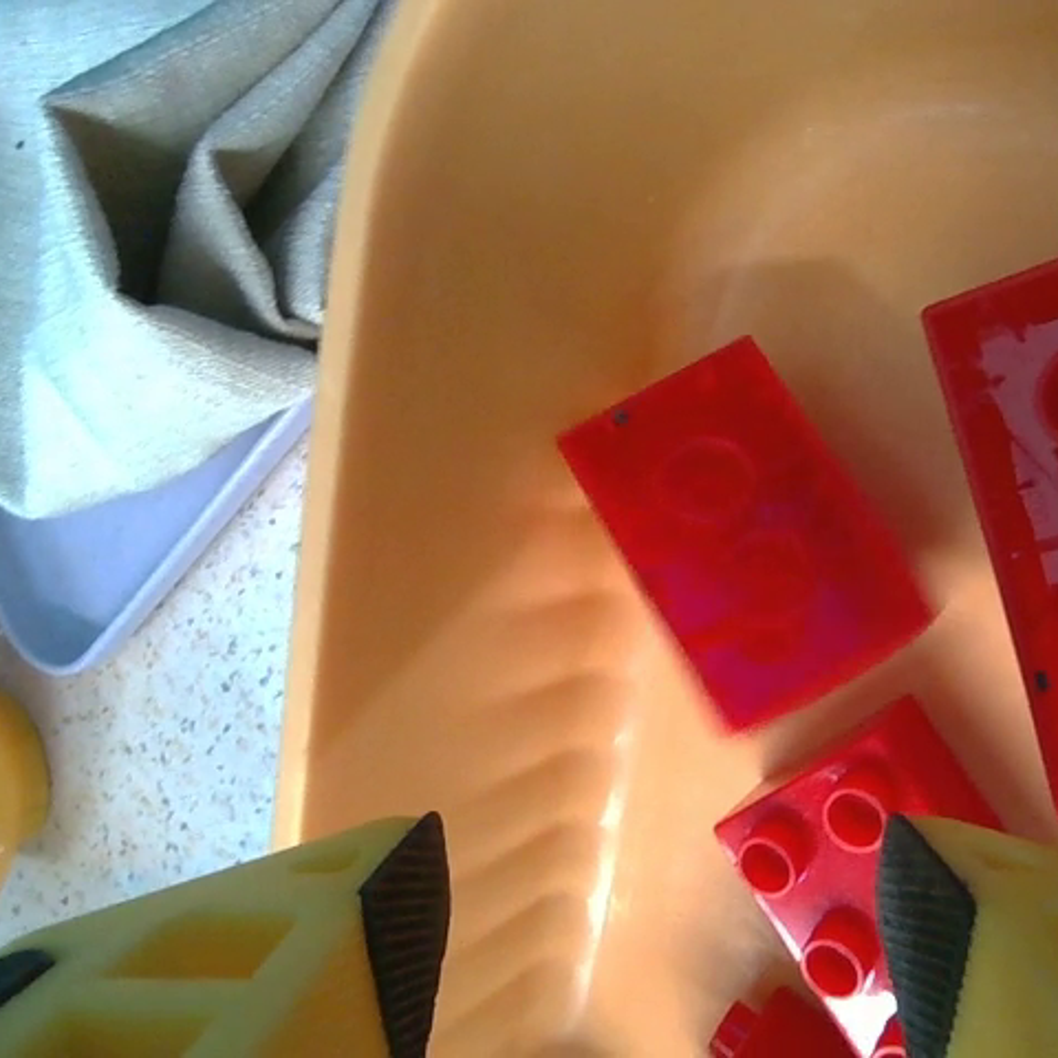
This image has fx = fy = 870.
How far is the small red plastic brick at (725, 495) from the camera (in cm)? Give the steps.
Real span ≈ 4.8 cm
Edges: (657, 384), (841, 682)
Apparent span = √((841 - 657)² + (682 - 384)²) = 350 px
Depth = focal length · real span / apparent span = 870 · 4.8 / 350 = 11.9 cm
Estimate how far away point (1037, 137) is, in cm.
11.1
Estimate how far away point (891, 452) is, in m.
0.128
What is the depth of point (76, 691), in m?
0.262
